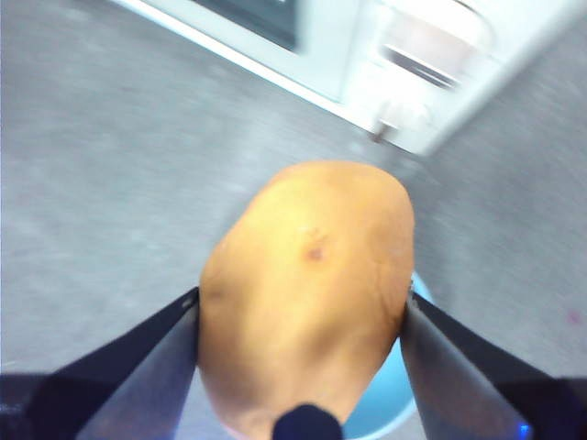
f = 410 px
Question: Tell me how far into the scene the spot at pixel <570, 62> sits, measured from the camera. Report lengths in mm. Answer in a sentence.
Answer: It's about 332 mm away.

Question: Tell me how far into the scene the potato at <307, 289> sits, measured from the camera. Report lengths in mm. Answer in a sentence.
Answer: It's about 103 mm away.

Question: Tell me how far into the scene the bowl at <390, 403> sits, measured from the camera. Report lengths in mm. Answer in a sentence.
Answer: It's about 252 mm away.

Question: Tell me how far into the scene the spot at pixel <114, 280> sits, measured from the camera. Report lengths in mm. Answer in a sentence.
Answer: It's about 300 mm away.

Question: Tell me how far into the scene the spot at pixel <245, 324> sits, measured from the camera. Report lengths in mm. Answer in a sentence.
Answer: It's about 106 mm away.

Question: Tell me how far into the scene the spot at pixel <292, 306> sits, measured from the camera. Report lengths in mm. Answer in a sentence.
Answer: It's about 103 mm away.

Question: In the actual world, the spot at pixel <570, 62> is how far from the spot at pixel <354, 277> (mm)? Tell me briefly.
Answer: roughly 334 mm

